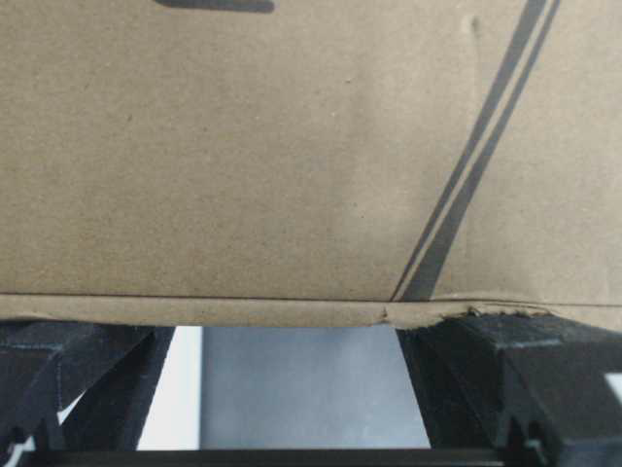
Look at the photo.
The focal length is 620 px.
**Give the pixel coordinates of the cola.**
I can't find the cola in this picture.

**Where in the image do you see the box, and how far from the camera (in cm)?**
(293, 146), 10.9 centimetres

